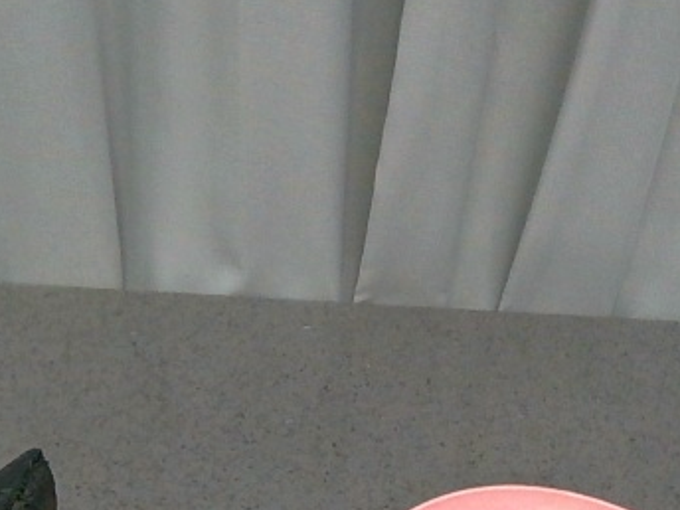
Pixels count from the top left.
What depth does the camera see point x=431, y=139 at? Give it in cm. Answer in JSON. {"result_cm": 61}
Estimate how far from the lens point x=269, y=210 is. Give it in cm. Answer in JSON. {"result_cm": 65}
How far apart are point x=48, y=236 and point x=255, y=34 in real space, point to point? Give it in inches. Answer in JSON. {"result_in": 10}
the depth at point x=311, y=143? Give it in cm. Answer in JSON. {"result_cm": 62}
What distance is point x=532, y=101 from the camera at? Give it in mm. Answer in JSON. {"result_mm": 621}
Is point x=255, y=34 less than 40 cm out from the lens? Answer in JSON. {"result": false}
